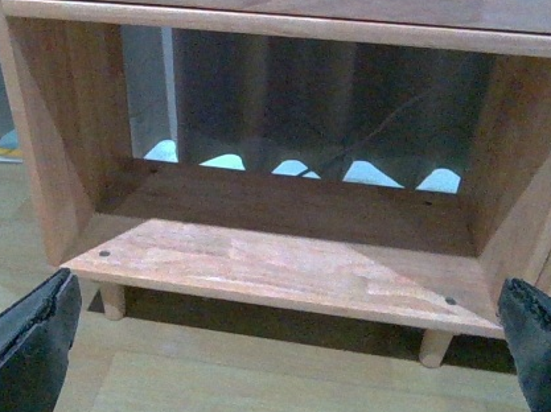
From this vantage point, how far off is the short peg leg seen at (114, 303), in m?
About 0.760m

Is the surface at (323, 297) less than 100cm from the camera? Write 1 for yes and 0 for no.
1

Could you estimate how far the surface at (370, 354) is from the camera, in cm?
About 77.7cm

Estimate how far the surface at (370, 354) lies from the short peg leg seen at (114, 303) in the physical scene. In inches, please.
About 14.9in

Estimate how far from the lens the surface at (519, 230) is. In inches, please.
About 22.8in

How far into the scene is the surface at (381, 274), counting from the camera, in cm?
About 69.1cm

